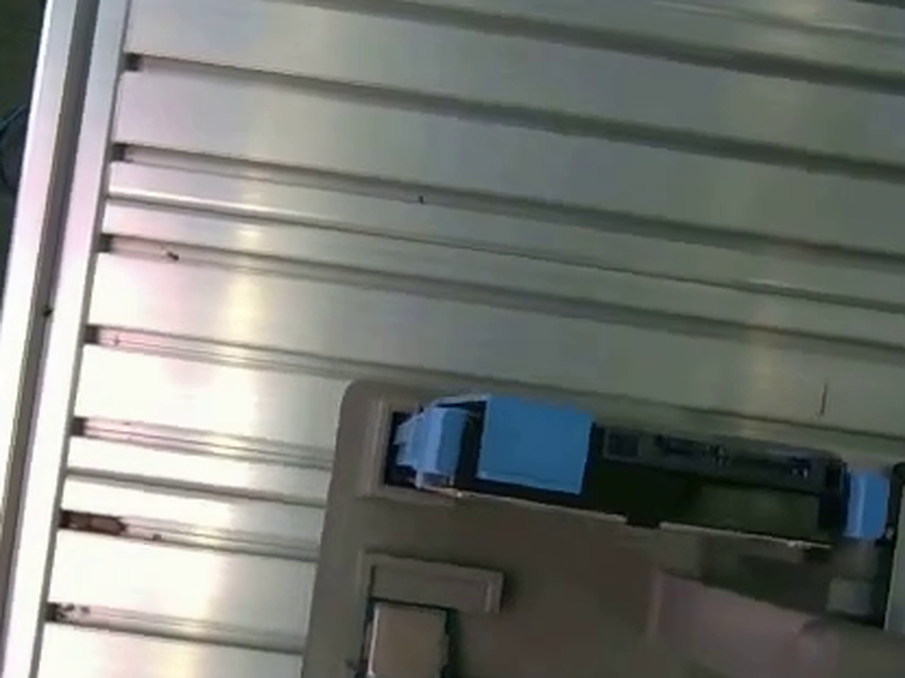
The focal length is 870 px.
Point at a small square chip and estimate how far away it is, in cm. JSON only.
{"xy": [408, 652], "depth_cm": 35.3}
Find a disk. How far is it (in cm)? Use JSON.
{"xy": [626, 476], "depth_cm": 21.7}
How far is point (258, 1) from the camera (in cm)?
37.7
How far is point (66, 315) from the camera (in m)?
0.371
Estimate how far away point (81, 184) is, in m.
0.372
